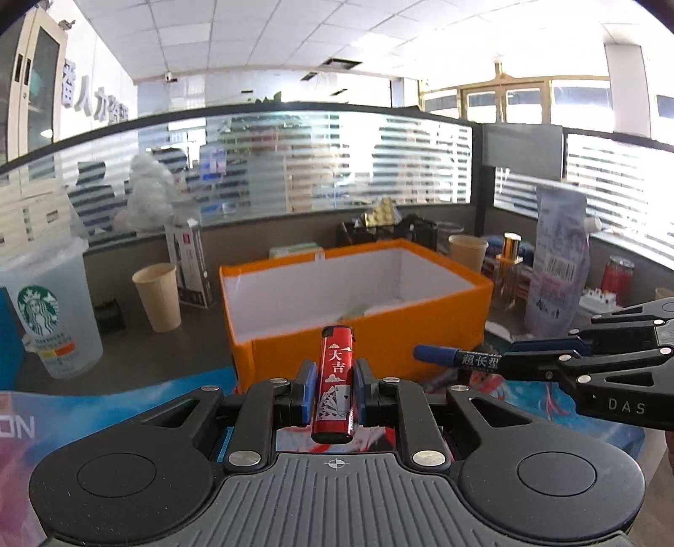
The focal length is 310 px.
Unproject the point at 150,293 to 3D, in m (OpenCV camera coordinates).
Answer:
(-0.281, 0.004, 0.408)

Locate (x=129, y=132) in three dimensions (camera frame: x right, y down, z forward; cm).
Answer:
(-36.3, -27.5, 40.6)

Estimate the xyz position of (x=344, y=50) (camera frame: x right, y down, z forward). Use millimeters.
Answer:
(83, -3387, 3486)

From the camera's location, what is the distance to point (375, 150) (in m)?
0.603

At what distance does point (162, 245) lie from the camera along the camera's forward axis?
50.0 cm

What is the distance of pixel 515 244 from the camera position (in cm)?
45.0

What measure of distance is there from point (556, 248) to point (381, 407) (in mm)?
404

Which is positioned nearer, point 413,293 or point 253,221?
point 413,293

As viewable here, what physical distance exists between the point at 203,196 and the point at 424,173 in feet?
1.569

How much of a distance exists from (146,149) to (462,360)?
1.848 ft

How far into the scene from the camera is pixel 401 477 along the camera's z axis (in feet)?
0.178

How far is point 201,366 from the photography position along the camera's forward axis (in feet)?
1.216

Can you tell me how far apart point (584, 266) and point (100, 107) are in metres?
3.630

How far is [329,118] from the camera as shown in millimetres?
541

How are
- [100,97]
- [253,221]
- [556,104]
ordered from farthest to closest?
[556,104] → [100,97] → [253,221]

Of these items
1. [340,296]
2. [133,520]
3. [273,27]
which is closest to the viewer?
[133,520]

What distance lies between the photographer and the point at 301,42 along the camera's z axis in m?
3.107

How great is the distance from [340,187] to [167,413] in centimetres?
58.6

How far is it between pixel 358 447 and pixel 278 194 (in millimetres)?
462

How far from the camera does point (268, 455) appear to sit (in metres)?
0.061

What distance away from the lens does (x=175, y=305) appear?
1.479 feet

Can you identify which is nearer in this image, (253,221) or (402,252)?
(402,252)
